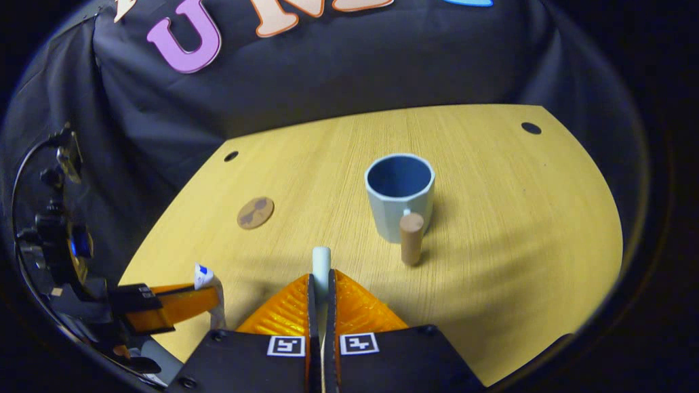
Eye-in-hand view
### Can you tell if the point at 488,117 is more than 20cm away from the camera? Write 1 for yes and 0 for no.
1

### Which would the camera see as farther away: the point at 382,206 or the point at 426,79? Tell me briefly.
The point at 426,79.

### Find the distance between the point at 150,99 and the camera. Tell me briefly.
The point at 150,99 sits about 40.1cm away.

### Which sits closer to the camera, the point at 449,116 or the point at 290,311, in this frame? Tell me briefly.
It looks like the point at 290,311 is nearer.

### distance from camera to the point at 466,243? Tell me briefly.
Close to 25.4cm.

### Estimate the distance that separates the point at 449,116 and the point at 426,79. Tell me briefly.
It comes to 12.5cm.

